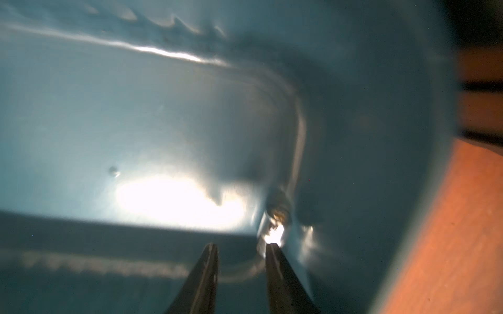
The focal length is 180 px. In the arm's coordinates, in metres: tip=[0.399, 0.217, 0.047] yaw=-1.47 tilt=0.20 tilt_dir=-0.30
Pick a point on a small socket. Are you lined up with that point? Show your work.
Small socket: pixel (277, 212)
Spot straight below the gripper: (243, 222)
Gap right in the picture ~ 0.022 m
Gap up in the picture ~ 0.010 m
Picture right, in the arm's axes = (cos(yaw), sin(yaw)) = (cos(-1.47), sin(-1.47)) = (0.101, -0.995)
Picture up, in the arm's axes = (-sin(yaw), cos(yaw)) = (0.995, 0.101)
Move = gap right * picture right + gap up * picture up = 0.022 * (0.101, -0.995) + 0.010 * (0.995, 0.101) = (0.012, -0.021) m
Goal = tip + move = (0.399, 0.217) + (0.012, -0.021) = (0.411, 0.196) m
Distance to move = sqrt(0.012**2 + (-0.021)**2) = 0.024 m
Lined up (within 0.02 m)? 0.024 >= 0.02, so no
